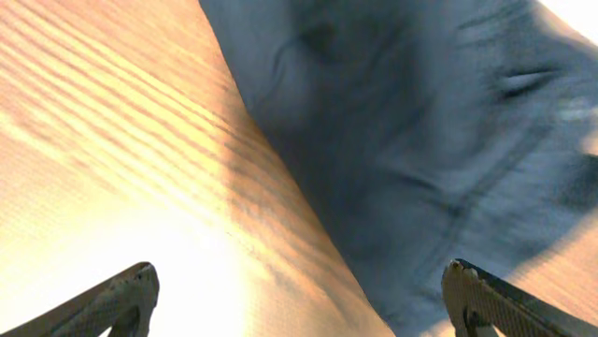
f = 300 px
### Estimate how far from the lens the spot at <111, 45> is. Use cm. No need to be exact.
approximately 22 cm

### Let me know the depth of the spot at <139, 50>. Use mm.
approximately 221 mm

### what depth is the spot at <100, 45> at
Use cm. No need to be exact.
approximately 22 cm

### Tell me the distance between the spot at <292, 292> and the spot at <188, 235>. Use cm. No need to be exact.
approximately 9 cm

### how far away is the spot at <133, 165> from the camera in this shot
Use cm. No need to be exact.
approximately 21 cm

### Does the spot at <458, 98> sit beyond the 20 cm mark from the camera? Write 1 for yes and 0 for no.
1

